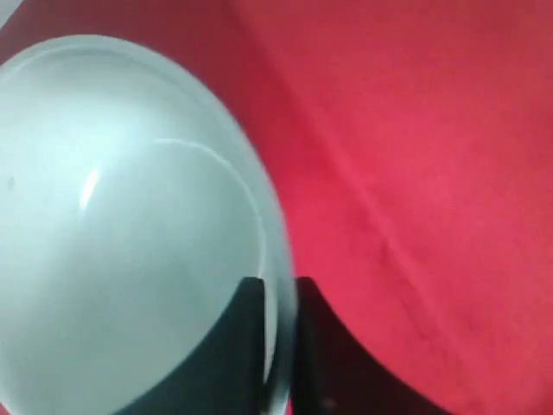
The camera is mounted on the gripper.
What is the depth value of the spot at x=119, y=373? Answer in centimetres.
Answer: 15.7 cm
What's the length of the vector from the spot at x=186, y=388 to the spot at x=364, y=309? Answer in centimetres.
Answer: 9.4 cm
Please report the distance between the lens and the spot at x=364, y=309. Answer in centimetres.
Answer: 14.8 cm
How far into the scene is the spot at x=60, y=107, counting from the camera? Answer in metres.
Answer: 0.145 m
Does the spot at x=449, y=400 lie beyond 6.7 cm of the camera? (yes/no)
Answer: Yes
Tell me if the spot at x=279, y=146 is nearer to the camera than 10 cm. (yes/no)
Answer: No
